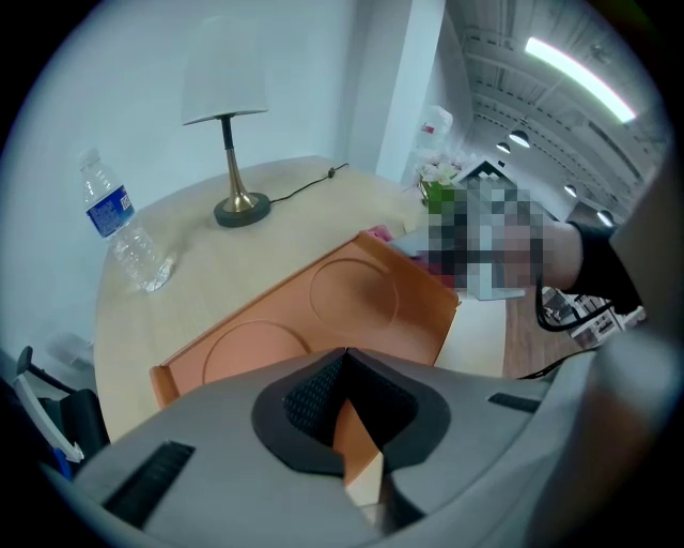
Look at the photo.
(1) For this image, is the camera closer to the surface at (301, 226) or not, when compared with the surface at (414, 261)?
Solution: No.
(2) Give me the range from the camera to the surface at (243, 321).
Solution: 4.3 inches.
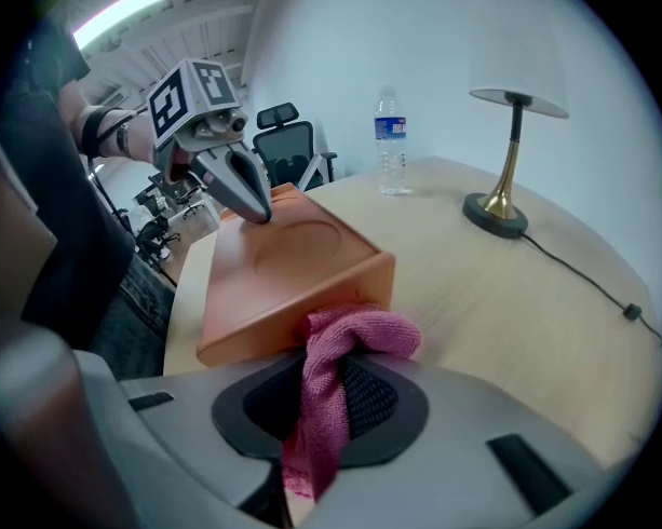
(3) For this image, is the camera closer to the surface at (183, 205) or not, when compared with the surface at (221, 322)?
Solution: No.
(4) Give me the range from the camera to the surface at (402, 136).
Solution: 10.0 inches.
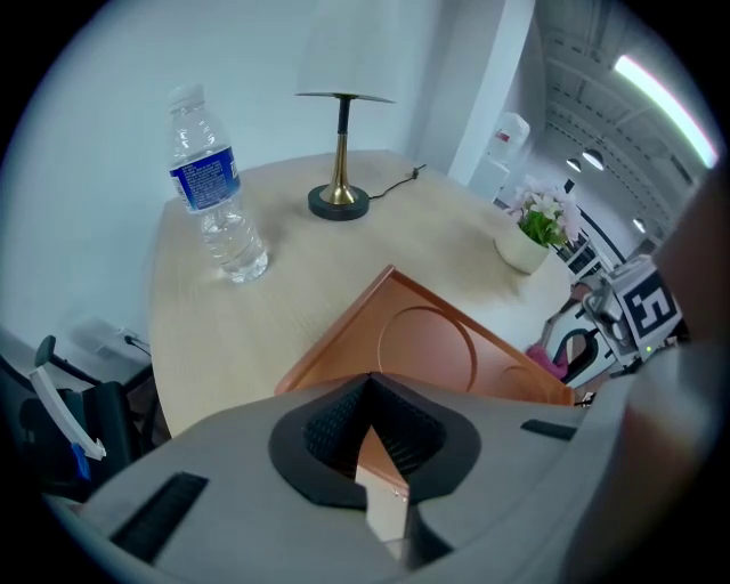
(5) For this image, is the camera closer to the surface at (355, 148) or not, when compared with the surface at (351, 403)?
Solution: No.
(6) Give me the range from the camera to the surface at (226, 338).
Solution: 6.5 inches.
